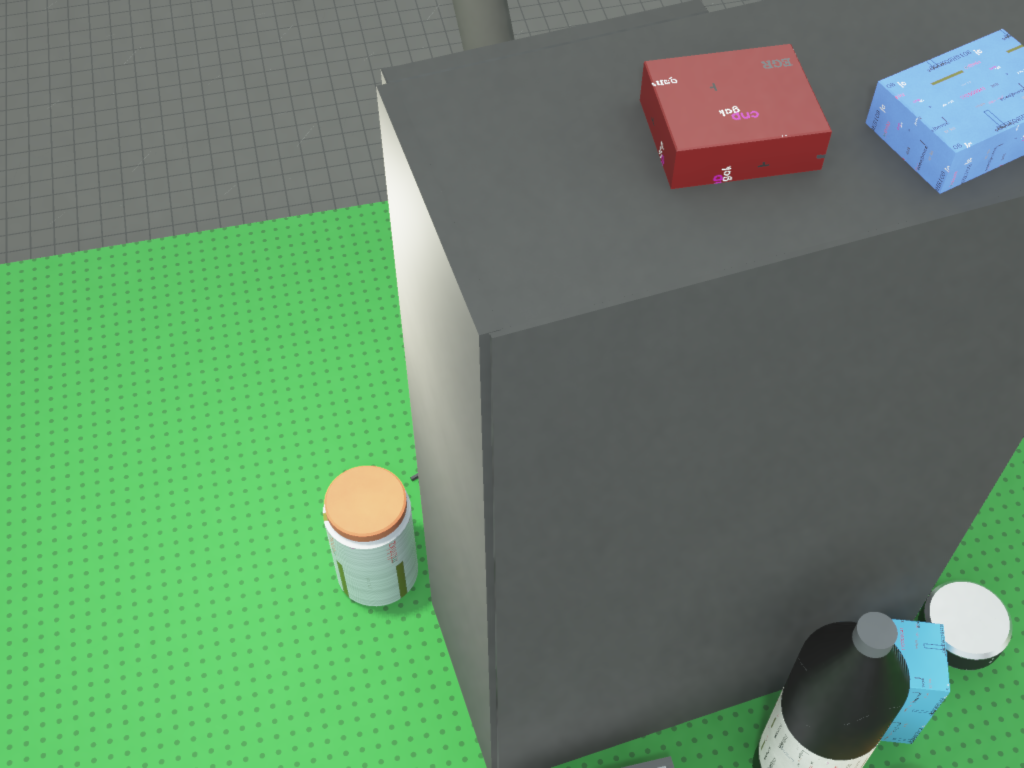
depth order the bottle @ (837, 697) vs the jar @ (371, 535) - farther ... the jar
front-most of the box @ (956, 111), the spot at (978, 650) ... the box @ (956, 111)
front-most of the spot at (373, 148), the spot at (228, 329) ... the spot at (228, 329)
